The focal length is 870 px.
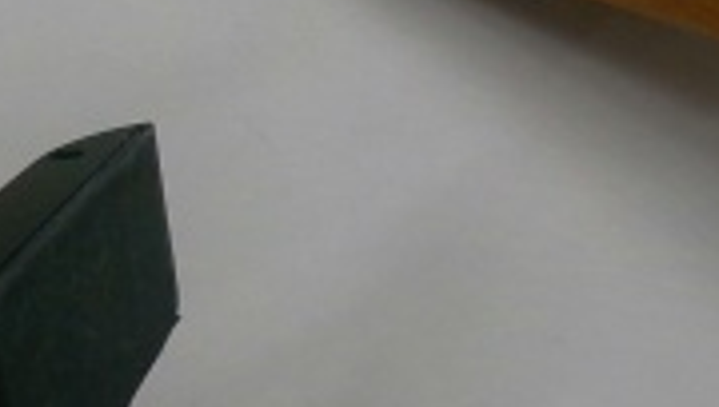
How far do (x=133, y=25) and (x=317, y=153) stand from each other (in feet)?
0.175

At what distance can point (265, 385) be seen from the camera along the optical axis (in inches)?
6.25

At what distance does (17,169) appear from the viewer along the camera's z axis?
0.578ft

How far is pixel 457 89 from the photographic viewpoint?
0.210 metres

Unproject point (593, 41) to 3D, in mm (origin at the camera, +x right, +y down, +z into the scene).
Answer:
(64, -44, 230)

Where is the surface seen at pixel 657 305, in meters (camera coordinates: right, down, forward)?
(0.065, 0.022, 0.184)

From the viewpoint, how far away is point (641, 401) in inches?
6.66

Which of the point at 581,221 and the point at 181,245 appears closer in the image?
the point at 181,245

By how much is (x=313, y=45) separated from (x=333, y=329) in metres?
0.075

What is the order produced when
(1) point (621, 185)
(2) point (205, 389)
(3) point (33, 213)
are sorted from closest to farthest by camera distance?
(3) point (33, 213) → (2) point (205, 389) → (1) point (621, 185)

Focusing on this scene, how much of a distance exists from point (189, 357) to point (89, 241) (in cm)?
7.7

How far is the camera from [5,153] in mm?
178

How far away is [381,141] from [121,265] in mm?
111

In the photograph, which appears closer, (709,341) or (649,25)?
(709,341)

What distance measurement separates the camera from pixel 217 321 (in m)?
0.165

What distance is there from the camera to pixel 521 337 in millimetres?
173

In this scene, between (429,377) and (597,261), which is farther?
(597,261)

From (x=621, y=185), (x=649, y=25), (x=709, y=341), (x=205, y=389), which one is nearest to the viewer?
(x=205, y=389)

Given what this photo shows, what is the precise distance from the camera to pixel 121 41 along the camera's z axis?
20.0 centimetres

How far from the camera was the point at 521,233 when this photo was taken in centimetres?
18.9

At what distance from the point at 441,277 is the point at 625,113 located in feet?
0.242

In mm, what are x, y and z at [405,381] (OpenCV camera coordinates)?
(9, 33, 164)

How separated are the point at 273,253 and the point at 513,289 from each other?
0.050 m
